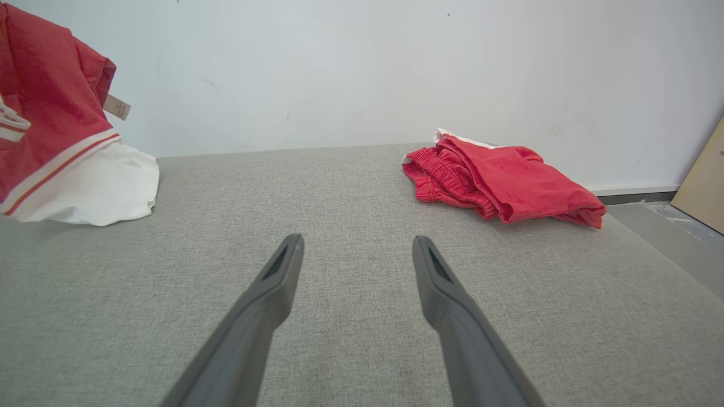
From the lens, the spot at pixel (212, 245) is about 23.4 centimeters away.
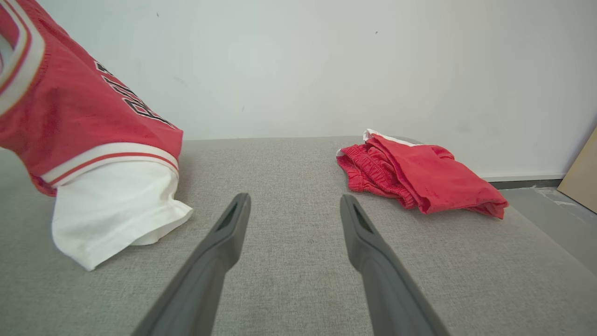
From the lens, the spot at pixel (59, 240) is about 18.6 centimeters away.
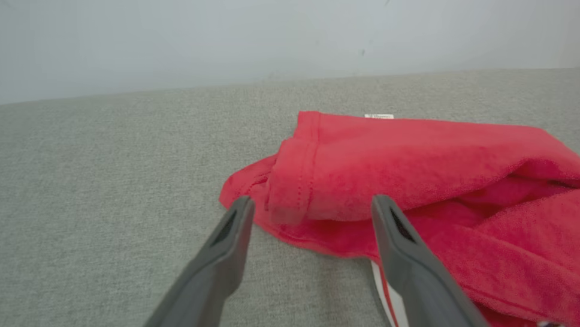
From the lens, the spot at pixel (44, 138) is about 25.0 centimeters away.
